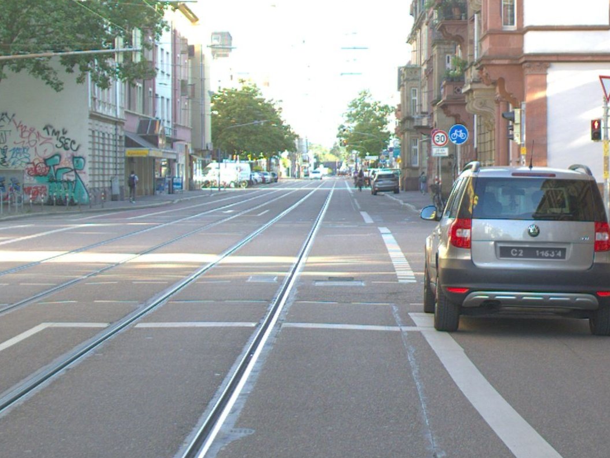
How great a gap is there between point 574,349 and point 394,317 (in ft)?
12.0

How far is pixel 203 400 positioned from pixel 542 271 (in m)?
6.43

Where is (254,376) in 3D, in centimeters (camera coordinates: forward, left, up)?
(1434, 37, -106)

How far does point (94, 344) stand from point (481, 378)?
12.6 ft

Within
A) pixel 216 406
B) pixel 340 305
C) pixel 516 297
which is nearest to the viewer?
pixel 216 406

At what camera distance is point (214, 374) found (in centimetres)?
1455

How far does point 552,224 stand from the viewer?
18.7 meters

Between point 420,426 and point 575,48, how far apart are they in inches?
1845

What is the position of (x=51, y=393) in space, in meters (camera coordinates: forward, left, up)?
(13.07, 1.65, -1.06)

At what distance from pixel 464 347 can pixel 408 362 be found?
157 cm

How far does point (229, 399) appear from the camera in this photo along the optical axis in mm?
13267

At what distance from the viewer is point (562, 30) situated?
5776cm

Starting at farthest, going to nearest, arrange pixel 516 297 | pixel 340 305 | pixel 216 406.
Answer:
pixel 340 305
pixel 516 297
pixel 216 406

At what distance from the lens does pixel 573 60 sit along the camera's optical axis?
57.8 meters

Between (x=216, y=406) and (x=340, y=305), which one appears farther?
(x=340, y=305)

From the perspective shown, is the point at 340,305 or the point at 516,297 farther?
the point at 340,305

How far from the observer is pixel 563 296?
18.6m

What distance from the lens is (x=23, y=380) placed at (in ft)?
45.4

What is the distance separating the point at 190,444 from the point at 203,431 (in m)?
0.61

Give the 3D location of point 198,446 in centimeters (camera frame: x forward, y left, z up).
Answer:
(1116, 59, -121)

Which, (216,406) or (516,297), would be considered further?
(516,297)

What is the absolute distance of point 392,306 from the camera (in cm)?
2351

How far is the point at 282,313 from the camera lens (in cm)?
2213
